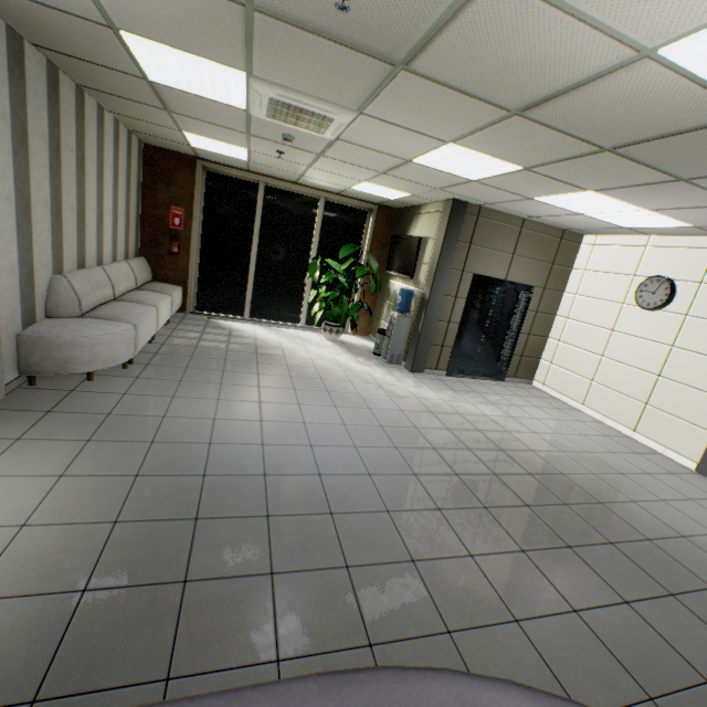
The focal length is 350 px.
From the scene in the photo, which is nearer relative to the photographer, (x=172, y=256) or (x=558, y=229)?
(x=558, y=229)

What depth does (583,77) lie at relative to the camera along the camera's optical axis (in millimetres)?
2150

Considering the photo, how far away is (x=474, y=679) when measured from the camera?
745 mm

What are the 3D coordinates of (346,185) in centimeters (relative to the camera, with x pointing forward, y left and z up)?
(702, 14, 335)

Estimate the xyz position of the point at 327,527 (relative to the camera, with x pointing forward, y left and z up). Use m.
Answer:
(2.70, 0.20, -1.33)

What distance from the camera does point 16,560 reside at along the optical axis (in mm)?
1999

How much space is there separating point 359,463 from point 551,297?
611 centimetres

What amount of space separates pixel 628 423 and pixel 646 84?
18.6ft

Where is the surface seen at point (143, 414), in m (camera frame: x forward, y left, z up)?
(3.69, 2.20, -0.64)

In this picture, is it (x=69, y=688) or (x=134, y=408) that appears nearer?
(x=69, y=688)

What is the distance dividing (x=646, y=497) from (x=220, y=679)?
185 inches

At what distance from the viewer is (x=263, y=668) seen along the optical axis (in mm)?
1731

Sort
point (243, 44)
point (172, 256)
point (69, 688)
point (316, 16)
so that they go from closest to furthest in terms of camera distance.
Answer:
point (69, 688)
point (316, 16)
point (243, 44)
point (172, 256)

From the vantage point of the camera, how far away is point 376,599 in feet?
7.23

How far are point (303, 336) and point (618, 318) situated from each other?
622cm

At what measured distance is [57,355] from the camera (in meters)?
3.78

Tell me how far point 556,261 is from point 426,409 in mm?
4478

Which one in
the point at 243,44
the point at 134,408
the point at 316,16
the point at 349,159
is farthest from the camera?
the point at 349,159

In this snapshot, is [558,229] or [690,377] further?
[558,229]

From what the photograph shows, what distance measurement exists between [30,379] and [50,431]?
1.06 meters

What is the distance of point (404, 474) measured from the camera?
11.8 feet

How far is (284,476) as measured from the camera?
3176 millimetres

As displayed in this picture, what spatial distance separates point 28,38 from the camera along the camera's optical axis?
10.5 ft
